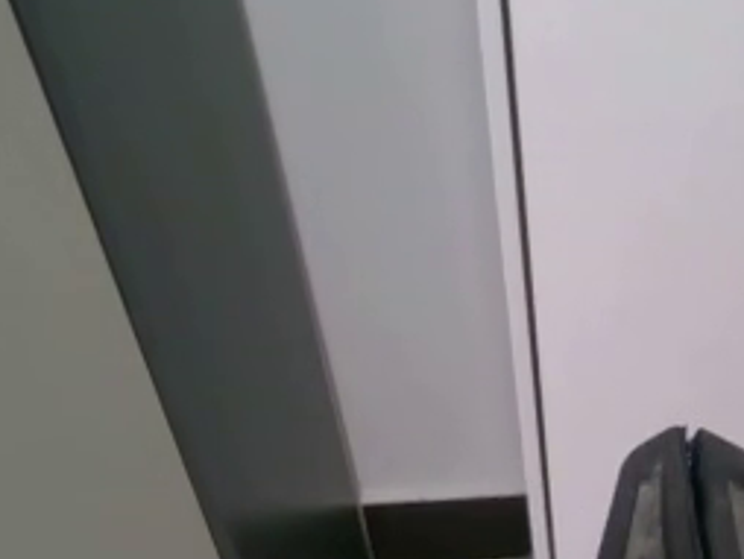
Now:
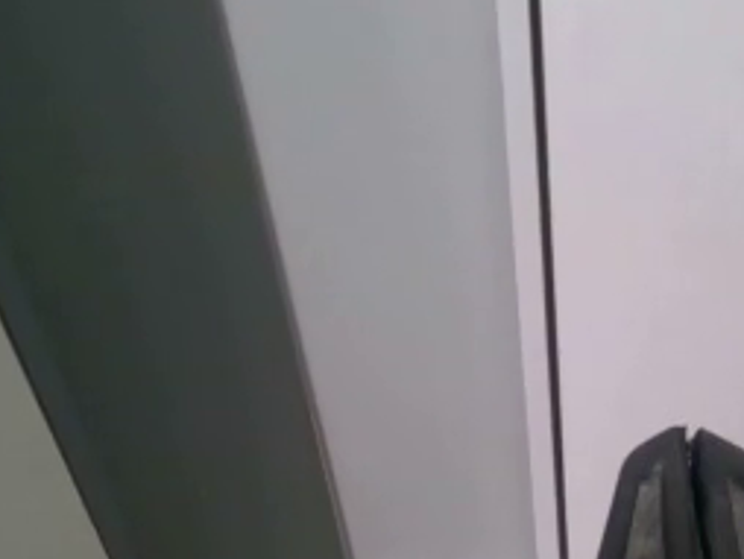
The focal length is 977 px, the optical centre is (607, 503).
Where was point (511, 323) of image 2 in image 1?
[491, 252]
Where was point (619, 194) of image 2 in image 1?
[570, 89]
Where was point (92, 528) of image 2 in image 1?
[153, 390]
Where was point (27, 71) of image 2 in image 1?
[102, 10]
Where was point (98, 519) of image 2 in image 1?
[157, 382]
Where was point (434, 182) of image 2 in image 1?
[422, 126]
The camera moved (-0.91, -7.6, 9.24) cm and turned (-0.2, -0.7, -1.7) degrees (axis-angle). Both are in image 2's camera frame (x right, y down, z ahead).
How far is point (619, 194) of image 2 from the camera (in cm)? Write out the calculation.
Same point in image 1: (570, 89)
Lens distortion: small
With the camera's turn undone = (570, 89) rotated by (0.2, 0.7, 1.7) degrees = (594, 84)
Shift in y = 84 − 194 = -110 px
Pixels from centre = 84 − 503 = -419 px
Depth = (focal length × move down − pixels from centre × move ahead) ÷ shift = (977 × (-7.6) − (-419) × 9.24) ÷ (-110) = (-7425.2 − (-3871.56)) ÷ (-110) = -3553.64 ÷ (-110) = 32.3 cm
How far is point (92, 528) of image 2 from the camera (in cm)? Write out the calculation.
Same point in image 1: (153, 390)
Lens distortion: small
With the camera's turn undone = (153, 390) rotated by (0.2, 0.7, 1.7) degrees = (171, 374)
Shift in y = 374 − 528 = -154 px
Pixels from centre = 374 − 503 = -129 px
Depth = (focal length × move down − pixels from centre × move ahead) ÷ shift = (977 × (-7.6) − (-129) × 9.24) ÷ (-154) = (-7425.2 − (-1191.96)) ÷ (-154) = -6233.24 ÷ (-154) = 40.5 cm
